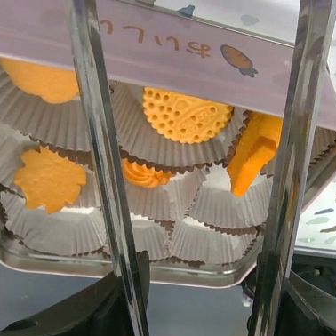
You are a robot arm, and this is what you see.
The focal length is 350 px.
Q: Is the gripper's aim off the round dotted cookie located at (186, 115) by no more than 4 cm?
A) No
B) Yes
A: B)
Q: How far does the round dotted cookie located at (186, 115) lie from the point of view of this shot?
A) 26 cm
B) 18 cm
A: B)
